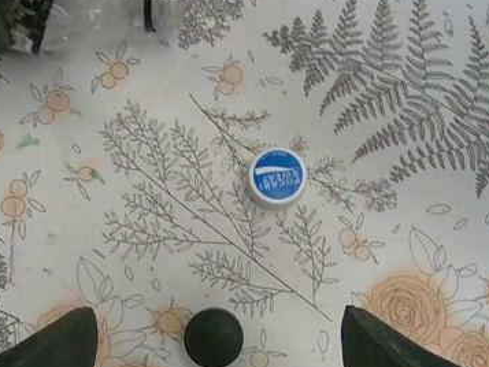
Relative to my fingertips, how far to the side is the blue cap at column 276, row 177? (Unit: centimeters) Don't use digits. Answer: three centimetres to the right
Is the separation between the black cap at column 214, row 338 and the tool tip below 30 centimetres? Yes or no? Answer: yes
